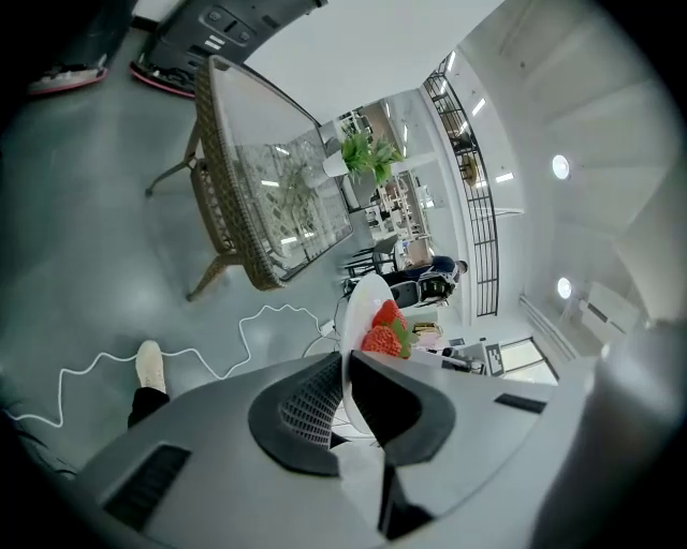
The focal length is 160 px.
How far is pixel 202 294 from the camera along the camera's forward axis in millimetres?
615

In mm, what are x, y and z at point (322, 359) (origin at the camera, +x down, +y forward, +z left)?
(53, 93, 14)

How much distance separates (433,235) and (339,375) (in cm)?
511.0

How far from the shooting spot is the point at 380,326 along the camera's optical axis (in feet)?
0.450

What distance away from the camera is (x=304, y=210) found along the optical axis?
0.426m

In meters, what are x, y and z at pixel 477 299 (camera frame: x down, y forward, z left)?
(0.837, 4.415, -4.282)

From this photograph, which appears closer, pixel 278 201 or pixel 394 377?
pixel 394 377

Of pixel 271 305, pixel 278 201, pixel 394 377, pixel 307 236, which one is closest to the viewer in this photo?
pixel 394 377

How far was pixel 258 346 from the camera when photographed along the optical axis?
84.0cm

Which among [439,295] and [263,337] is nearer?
[263,337]

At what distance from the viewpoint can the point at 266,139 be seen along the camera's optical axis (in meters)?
0.301

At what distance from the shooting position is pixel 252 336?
82.7 centimetres

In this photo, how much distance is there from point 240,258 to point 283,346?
3.128 ft

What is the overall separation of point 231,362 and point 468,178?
19.194ft

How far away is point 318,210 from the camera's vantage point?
19.90 inches

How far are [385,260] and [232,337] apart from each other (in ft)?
6.148

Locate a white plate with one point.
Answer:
[360, 302]

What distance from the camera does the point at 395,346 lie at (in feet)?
0.438
